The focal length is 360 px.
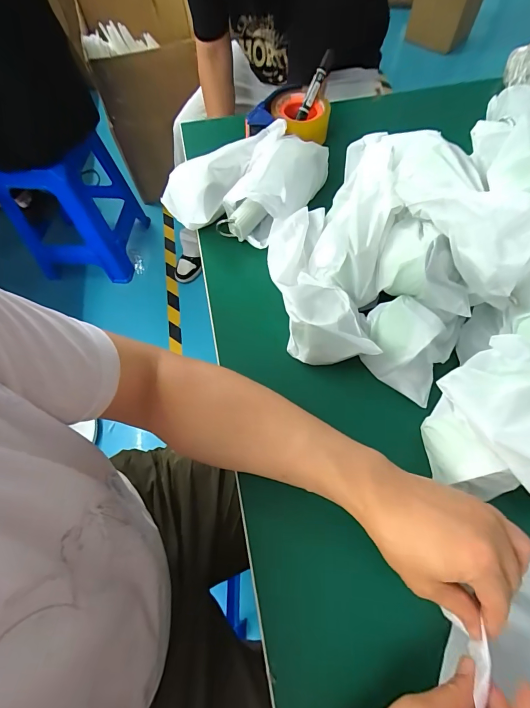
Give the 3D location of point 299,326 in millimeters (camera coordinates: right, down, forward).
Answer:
(39, -31, 404)

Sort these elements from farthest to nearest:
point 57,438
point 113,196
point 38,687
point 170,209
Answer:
point 113,196 → point 170,209 → point 57,438 → point 38,687

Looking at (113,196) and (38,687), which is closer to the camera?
(38,687)

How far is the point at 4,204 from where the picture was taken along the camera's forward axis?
1.191 meters

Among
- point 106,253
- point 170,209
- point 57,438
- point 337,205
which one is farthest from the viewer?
point 106,253

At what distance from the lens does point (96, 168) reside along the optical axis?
171.3 cm

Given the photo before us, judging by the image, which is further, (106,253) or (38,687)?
(106,253)

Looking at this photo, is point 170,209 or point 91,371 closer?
point 91,371

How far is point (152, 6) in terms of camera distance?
1555 mm

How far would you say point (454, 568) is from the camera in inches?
9.91

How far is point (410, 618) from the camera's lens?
31.1cm

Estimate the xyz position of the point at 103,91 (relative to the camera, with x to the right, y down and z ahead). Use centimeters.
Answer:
(-57.9, -93.7, 128.6)

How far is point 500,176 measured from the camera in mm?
341

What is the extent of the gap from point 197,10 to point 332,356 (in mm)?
968

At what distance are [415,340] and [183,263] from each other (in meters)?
1.247

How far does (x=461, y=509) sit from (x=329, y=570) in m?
0.138

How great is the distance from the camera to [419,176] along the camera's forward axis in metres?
0.366

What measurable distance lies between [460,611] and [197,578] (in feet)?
1.090

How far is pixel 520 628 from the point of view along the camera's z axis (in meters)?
0.304

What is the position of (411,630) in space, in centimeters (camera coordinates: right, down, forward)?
(12.5, 23.6, 30.7)

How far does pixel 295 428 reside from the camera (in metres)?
0.321

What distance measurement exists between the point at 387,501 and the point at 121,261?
1.408 meters

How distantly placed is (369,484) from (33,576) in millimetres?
244
